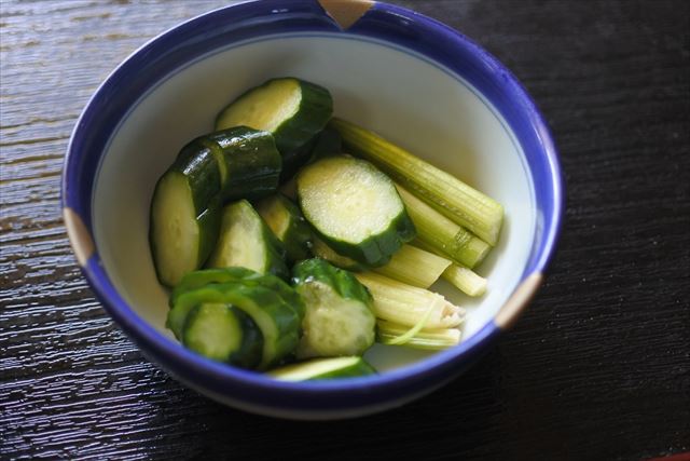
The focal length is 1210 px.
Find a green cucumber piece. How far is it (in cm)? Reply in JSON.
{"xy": [238, 278], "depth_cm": 31.9}
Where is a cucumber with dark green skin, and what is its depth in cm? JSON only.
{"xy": [184, 214], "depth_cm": 34.2}
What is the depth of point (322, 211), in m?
0.36
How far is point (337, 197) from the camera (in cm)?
36.0
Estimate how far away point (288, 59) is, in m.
0.38
